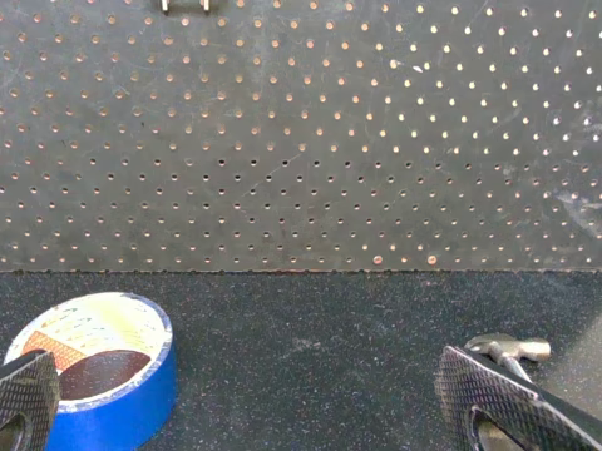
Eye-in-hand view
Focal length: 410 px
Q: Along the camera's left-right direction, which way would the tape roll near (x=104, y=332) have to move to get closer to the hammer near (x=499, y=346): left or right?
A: right
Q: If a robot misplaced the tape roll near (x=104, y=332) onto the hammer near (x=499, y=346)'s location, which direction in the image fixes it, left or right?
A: left
